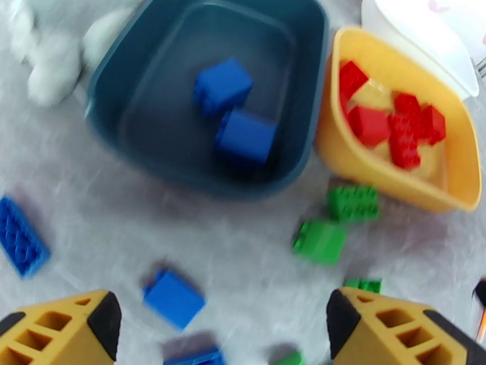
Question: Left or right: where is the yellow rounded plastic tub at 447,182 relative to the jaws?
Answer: My answer: right.

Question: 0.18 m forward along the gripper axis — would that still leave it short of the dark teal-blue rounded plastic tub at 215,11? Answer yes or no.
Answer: Yes

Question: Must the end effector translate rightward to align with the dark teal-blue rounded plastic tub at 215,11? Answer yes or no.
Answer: No

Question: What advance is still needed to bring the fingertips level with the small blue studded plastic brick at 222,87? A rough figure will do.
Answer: About 17 cm.

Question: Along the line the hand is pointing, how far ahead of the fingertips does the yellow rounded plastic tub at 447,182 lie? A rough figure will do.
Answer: Something like 18 cm.

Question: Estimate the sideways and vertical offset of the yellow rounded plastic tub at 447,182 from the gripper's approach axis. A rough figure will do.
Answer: It's 30 cm right and 6 cm down in the gripper's frame.

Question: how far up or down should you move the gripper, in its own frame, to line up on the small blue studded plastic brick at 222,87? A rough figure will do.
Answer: It's 4 cm up.

